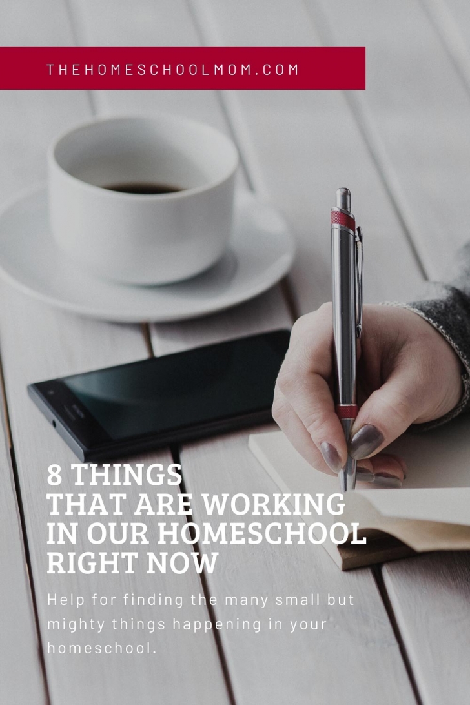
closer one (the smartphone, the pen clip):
The pen clip
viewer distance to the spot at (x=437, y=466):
58 cm
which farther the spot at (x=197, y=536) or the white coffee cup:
The white coffee cup
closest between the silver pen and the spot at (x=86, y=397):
The silver pen
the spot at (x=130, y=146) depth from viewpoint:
73 cm
